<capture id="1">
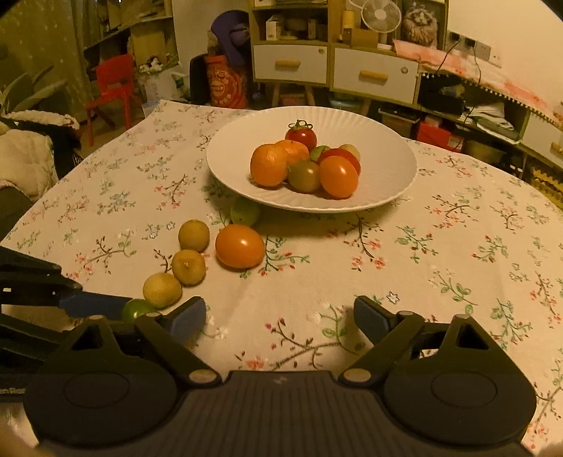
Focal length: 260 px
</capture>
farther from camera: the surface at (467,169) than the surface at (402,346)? yep
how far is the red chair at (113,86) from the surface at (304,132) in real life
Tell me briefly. My estimate is 1727 millimeters.
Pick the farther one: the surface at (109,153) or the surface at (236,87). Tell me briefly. That would be the surface at (236,87).
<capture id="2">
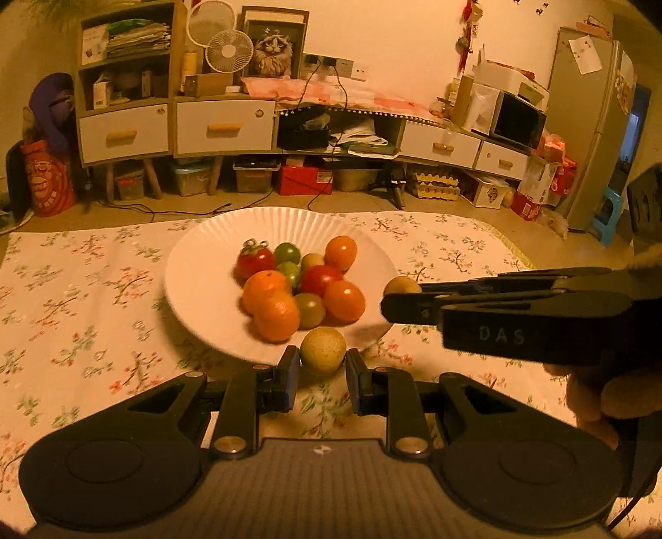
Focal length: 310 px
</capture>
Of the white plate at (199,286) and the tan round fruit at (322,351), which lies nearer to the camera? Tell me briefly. It's the tan round fruit.
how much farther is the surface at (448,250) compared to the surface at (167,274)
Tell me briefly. I'd say 178 millimeters.
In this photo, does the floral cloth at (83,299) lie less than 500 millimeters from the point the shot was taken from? yep
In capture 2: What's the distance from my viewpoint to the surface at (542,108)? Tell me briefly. The depth is 1203 millimeters.
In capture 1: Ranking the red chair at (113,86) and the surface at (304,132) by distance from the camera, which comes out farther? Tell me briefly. Probably the red chair at (113,86).
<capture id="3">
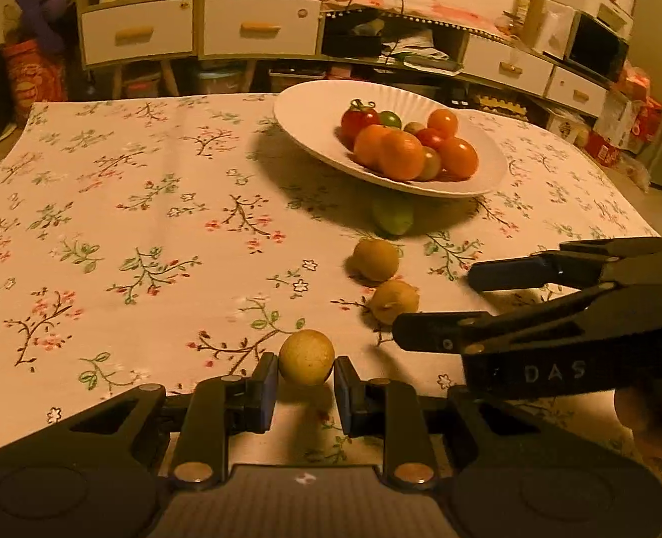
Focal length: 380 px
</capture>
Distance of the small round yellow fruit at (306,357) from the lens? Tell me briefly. 147 millimeters.
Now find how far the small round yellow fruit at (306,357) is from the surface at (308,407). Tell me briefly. About 35 millimeters, straight-line.
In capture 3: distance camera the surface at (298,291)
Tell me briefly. The camera is 214 millimeters from the surface at (298,291).
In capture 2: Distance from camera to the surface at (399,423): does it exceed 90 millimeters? nope
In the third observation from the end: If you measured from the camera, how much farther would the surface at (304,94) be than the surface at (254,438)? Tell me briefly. Close to 1098 millimeters.
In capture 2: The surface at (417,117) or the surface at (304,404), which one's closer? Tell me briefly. The surface at (304,404) is in front.
